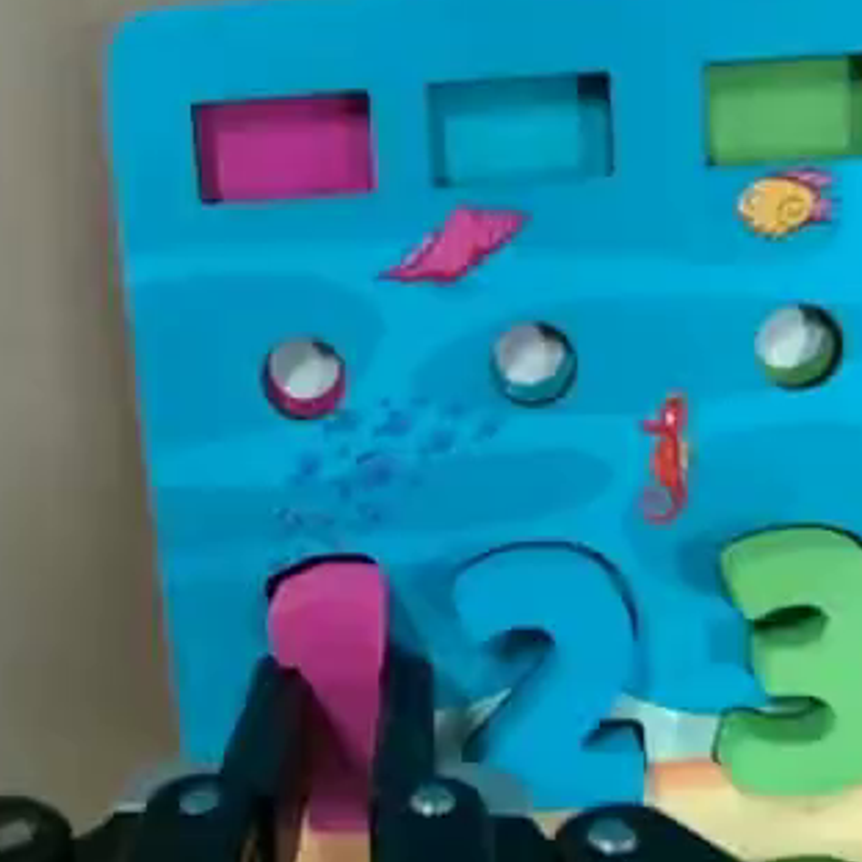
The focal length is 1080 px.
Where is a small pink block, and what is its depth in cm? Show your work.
Pixel: (330, 609)
Edge pixels: (327, 562), (327, 827)
Size in the image = 827 − 562 = 265 px
True size ≈ 4.0 cm
Distance from the camera = focal length × true size / size in the image = 1080 × 4.0 / 265 = 16.3 cm
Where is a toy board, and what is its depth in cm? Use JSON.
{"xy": [766, 341], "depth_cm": 16.4}
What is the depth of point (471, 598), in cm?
16.6
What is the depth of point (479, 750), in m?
0.17
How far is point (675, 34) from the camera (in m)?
0.15
